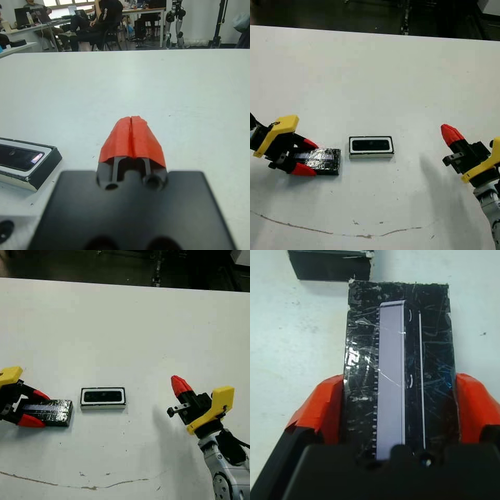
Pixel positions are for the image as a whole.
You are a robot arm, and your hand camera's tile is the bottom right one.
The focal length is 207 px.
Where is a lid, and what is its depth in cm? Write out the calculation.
Location: (399, 328)
Edge pixels: (343, 370), (454, 370)
Size in the image = 454 - 343 = 111 px
True size ~ 5.8 cm
Distance from the camera = focal length * true size / size in the image = 207 * 5.8 / 111 = 10.8 cm
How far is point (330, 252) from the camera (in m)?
0.117
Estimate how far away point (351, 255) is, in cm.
11.9
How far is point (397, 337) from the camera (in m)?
0.112
